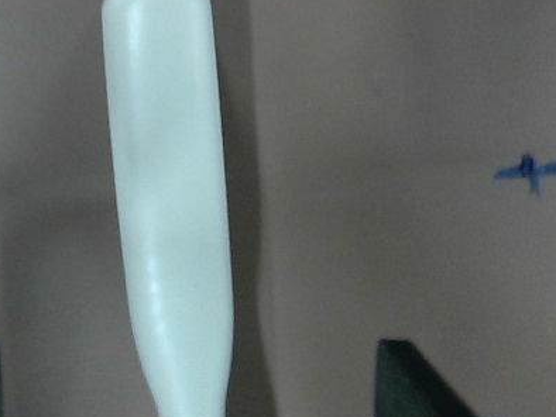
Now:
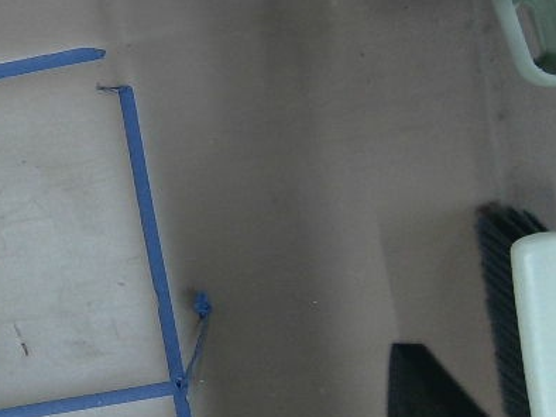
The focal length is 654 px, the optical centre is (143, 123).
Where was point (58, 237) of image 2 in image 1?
out of view
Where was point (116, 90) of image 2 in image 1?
out of view
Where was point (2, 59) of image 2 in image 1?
out of view
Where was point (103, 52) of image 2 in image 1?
out of view
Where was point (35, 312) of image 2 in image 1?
out of view
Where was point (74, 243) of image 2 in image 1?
out of view
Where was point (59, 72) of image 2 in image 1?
out of view
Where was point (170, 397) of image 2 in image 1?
out of view
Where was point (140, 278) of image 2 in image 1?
out of view
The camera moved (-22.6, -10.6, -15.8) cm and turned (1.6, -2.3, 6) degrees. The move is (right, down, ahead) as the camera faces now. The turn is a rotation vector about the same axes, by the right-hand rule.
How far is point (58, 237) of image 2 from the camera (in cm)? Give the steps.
Match in image 1: out of view, so can't triangulate
Depth ≈ 45.1 cm
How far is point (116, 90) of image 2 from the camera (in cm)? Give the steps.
Match in image 1: out of view, so can't triangulate
Depth ≈ 44.4 cm
